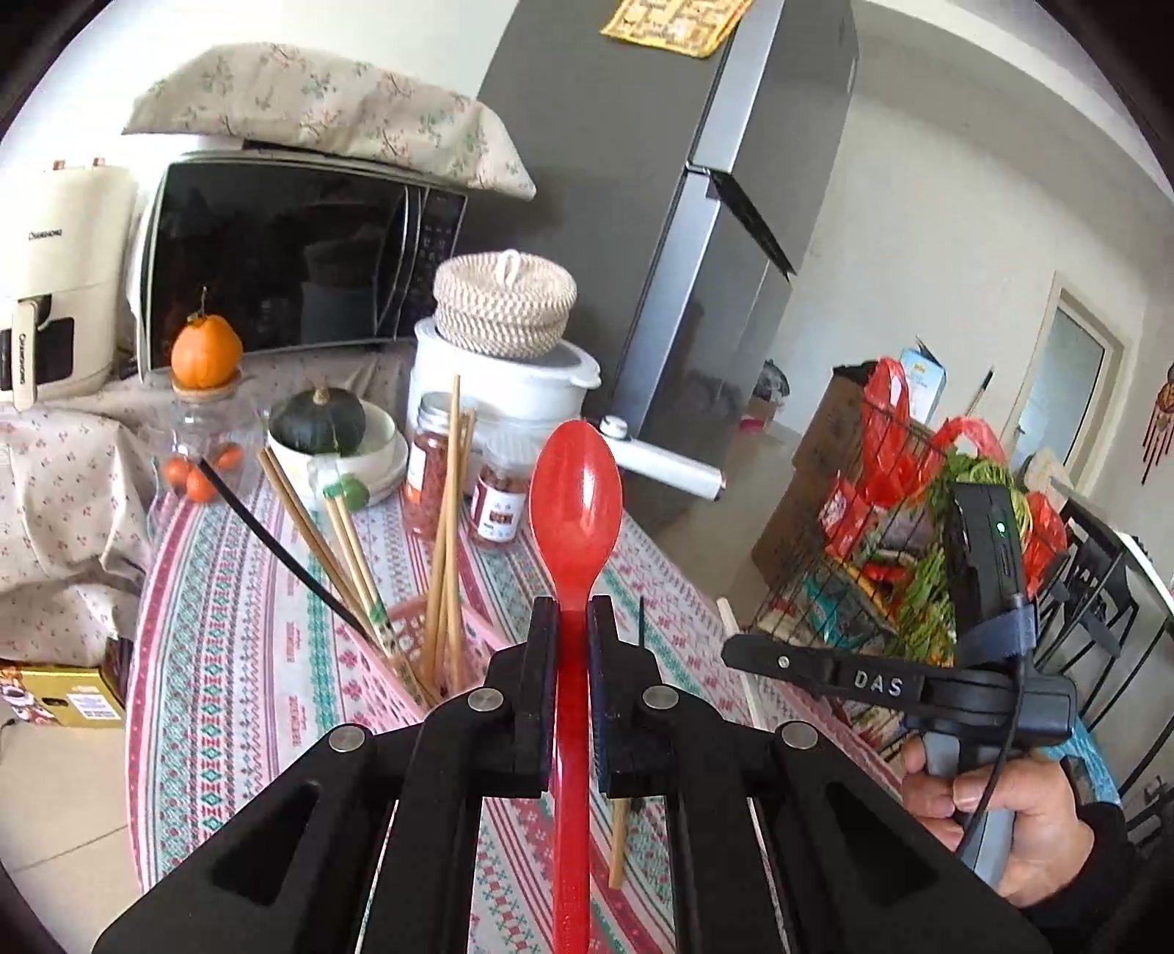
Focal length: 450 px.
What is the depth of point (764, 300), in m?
1.026
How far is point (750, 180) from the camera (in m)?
0.575
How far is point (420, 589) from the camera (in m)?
0.406
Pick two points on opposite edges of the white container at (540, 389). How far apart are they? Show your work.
Actual size ≈ 21.4 cm
Edge pixels: (411, 375), (586, 393)
Size in the image = √((586 − 411)² + (393 − 375)²) = 176 px
